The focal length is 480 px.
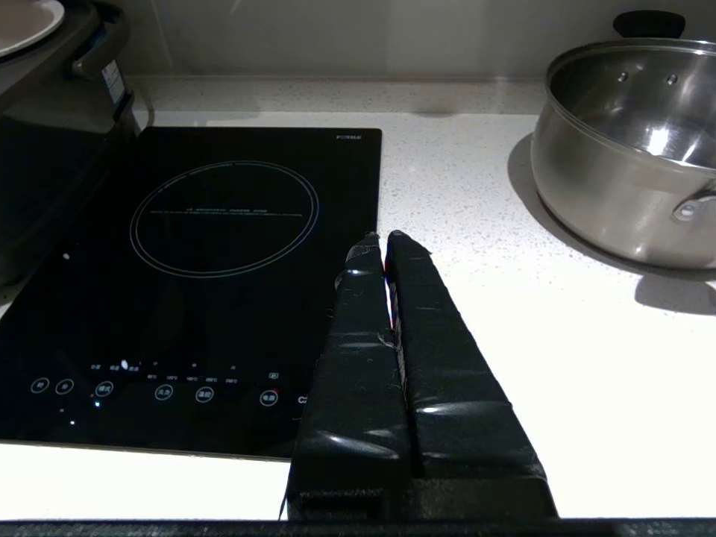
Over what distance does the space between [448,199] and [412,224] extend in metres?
0.058

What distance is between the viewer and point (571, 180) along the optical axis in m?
0.429

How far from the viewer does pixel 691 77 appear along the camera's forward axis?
1.656 feet

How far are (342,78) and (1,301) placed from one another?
463 mm

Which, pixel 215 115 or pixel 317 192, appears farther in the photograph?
pixel 215 115

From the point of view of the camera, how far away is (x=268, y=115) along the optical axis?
0.636m

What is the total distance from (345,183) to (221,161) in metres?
0.154

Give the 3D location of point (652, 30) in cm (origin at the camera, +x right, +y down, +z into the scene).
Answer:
(32.5, -26.3, 53.3)

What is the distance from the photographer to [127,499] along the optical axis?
0.299 metres

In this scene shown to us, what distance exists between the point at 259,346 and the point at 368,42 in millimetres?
424

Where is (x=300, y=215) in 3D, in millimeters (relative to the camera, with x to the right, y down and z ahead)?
(-60, -54, 490)

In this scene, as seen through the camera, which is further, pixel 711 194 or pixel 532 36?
pixel 532 36

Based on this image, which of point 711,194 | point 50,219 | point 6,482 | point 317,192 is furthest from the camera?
point 317,192

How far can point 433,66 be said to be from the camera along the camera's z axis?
61.8 centimetres

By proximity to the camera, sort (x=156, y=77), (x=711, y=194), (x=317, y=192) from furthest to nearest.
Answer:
(x=156, y=77) → (x=317, y=192) → (x=711, y=194)

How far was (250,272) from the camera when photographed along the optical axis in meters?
0.432

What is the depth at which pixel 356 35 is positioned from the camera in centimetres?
59.8

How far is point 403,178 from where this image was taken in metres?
0.538

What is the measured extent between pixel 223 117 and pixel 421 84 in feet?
0.872

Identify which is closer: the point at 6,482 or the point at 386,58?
the point at 6,482

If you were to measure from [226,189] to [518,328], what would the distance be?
1.092 ft

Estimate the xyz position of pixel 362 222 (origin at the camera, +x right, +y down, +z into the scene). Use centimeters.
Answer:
(0.3, -4.5, 47.9)

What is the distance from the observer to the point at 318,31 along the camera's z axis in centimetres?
59.8
